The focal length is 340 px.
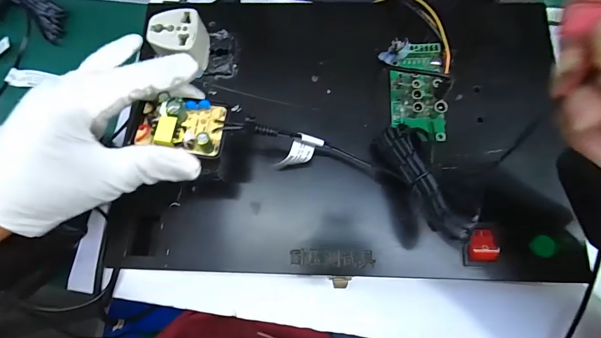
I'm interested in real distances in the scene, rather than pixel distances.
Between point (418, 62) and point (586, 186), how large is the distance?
143 mm

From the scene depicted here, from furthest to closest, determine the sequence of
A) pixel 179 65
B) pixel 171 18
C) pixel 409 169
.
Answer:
pixel 171 18, pixel 409 169, pixel 179 65

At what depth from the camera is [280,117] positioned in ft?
0.911

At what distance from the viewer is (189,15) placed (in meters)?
0.258

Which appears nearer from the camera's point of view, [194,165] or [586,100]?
[586,100]

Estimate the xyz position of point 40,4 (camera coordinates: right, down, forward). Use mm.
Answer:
(-268, -170, 349)

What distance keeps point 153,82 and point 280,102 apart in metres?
0.122

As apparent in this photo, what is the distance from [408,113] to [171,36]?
0.624ft

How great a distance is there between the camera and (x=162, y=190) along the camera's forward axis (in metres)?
0.256

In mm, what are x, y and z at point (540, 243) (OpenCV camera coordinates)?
(165, 51, 234)

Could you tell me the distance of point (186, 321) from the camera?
1.297 feet

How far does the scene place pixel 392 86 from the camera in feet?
0.892

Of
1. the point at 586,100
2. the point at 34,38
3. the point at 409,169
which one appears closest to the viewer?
the point at 586,100

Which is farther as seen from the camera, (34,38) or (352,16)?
(34,38)

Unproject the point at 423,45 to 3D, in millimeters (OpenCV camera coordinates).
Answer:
(97, -97, 266)

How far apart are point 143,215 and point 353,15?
23.9 centimetres

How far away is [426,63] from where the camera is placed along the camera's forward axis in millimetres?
274

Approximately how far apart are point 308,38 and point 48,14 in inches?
10.78

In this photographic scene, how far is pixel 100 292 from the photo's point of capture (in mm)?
291

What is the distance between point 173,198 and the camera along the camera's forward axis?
0.845 ft

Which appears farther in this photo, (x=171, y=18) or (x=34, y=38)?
(x=34, y=38)

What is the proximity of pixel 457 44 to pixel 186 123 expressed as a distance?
228 millimetres

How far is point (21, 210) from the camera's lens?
0.180 meters
